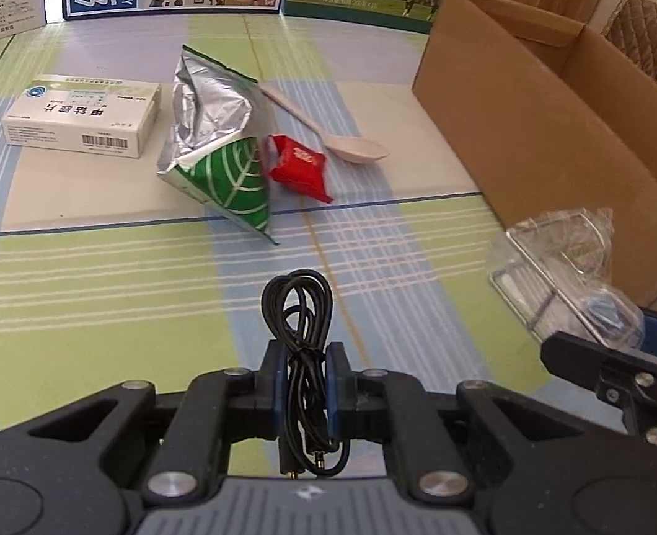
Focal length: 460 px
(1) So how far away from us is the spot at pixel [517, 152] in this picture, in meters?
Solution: 0.330
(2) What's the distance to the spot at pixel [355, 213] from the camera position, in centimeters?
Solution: 33.7
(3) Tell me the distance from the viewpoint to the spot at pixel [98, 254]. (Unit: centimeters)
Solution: 26.3
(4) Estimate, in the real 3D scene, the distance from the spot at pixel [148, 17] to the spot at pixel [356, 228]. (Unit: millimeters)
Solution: 387
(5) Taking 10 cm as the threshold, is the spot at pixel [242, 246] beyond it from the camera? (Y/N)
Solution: Y
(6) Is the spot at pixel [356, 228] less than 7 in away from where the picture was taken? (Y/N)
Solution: N
